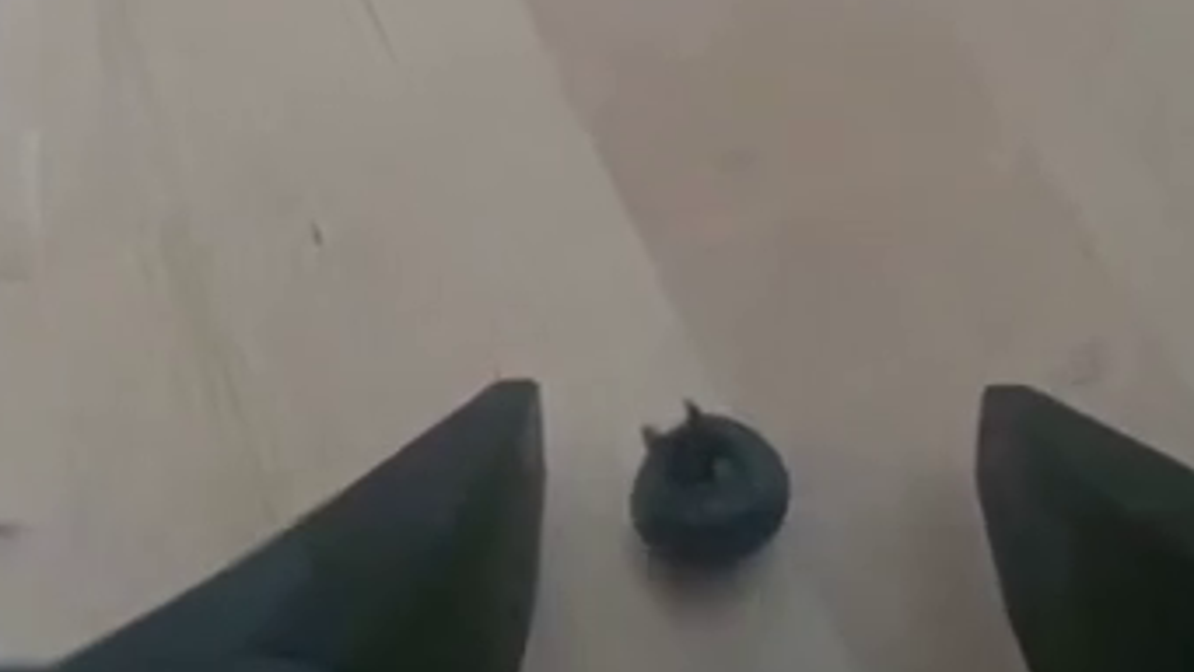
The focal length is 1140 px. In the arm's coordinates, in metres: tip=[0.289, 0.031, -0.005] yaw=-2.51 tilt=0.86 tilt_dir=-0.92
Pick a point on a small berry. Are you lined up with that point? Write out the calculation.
Small berry: at (705, 488)
Going straight down, the gripper lands at: (781, 469)
Gap right in the image ≈ -0.008 m
Gap up in the image ≈ -0.002 m
Image right, in the arm's axes = (cos(yaw), sin(yaw)) = (cos(-2.51), sin(-2.51)) = (-0.807, -0.590)
Image up, in the arm's axes = (-sin(yaw), cos(yaw)) = (0.590, -0.807)
Move = gap right × image right + gap up × image up = -0.008 × (-0.807, -0.590) + (-0.002) × (0.590, -0.807) = (0.005, 0.006) m
New position = tip + move = (0.289, 0.031) + (0.005, 0.006) = (0.294, 0.037) m
Distance to move = √(0.005² + 0.006²) = 0.008 m
Lined up (within 0.02 m)? 0.008 < 0.02, so yes
